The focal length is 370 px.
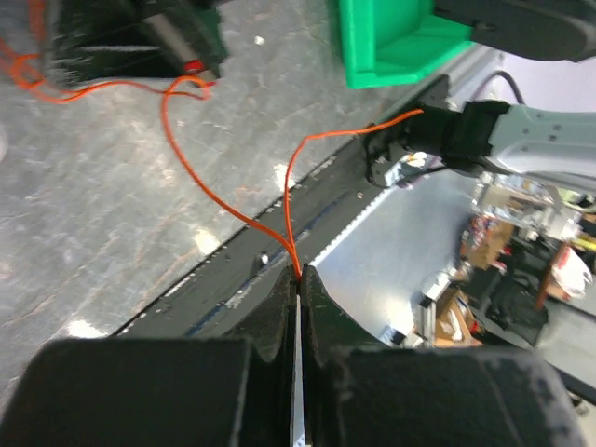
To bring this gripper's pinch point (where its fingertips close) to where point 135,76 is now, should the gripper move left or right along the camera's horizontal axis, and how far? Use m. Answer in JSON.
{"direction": "left", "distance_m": 0.086}

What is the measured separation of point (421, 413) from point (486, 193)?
0.921 metres

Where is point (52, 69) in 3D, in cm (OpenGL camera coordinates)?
(-12.7, 7.8, -18.2)

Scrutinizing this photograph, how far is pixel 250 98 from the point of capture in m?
0.321

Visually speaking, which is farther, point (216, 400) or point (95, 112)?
point (95, 112)

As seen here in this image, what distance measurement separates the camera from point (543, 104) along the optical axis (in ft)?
2.209

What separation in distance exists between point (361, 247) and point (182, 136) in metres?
0.338

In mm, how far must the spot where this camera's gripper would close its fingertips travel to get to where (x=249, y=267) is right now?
256

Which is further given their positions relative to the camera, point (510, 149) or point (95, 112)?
point (510, 149)

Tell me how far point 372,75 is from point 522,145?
0.175 metres

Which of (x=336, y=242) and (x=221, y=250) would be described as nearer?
(x=221, y=250)

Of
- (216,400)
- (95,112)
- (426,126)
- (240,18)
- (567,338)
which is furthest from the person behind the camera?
(567,338)

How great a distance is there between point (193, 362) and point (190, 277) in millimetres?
331

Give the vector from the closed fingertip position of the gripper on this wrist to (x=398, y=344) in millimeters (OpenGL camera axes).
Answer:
(11, 9, 116)

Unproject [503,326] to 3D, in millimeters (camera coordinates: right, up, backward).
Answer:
(2049, -1048, -3719)

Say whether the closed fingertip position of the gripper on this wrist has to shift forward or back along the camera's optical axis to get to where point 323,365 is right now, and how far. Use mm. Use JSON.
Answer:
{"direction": "back", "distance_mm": 107}

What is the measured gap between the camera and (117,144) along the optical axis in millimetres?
257

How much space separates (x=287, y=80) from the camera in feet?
1.122

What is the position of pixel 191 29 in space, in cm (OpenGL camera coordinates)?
(-4.4, 7.6, -14.1)

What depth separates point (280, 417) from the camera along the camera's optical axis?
6.1cm

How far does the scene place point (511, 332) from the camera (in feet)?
12.038

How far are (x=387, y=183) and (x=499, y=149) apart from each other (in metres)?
0.164

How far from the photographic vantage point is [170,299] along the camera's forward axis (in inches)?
13.37

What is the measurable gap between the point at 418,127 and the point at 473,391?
19.42 inches

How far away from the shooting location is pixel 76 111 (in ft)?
0.760

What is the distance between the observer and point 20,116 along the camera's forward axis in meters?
0.213

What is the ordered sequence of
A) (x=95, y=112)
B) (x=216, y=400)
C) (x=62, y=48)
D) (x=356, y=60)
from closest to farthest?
(x=216, y=400)
(x=62, y=48)
(x=95, y=112)
(x=356, y=60)
